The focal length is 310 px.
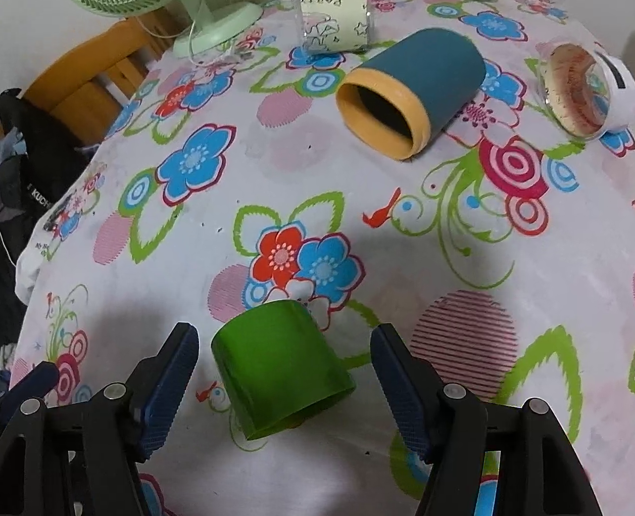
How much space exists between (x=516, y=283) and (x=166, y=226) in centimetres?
24.4

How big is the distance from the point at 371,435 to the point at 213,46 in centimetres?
51.2

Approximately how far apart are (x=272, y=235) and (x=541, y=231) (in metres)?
0.166

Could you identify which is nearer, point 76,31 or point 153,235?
point 153,235

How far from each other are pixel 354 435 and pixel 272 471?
0.047 m

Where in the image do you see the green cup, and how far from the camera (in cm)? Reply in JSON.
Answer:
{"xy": [281, 368], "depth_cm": 11.0}

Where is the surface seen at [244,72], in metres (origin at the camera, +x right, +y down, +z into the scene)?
(-0.079, -0.211, 0.302)

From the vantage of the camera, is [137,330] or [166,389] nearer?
[166,389]

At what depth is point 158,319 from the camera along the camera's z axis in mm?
190

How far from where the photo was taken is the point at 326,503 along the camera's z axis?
0.118 metres

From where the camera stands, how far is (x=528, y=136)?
6.80 inches

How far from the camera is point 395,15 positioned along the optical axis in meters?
0.287

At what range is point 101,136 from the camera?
0.732 metres

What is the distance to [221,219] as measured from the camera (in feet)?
0.693

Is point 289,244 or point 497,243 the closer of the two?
point 497,243

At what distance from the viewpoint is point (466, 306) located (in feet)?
0.474

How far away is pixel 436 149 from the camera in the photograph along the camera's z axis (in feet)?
0.620

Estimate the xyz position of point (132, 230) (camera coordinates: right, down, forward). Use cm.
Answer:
(-16.1, -2.3, 23.7)
